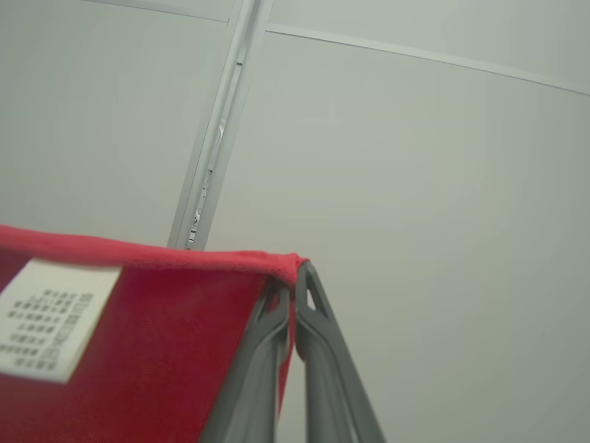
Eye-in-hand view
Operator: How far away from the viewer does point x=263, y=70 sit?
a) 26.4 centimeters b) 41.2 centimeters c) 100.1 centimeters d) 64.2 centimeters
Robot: d
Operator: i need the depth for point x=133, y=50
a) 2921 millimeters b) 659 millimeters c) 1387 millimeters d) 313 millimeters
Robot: b
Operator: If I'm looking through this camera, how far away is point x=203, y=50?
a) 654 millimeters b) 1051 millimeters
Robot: a
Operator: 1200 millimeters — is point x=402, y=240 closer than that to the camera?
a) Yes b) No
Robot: a
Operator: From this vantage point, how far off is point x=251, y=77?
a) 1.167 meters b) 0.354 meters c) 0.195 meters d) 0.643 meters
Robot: d
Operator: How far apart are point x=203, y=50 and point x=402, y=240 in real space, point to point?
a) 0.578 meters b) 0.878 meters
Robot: a
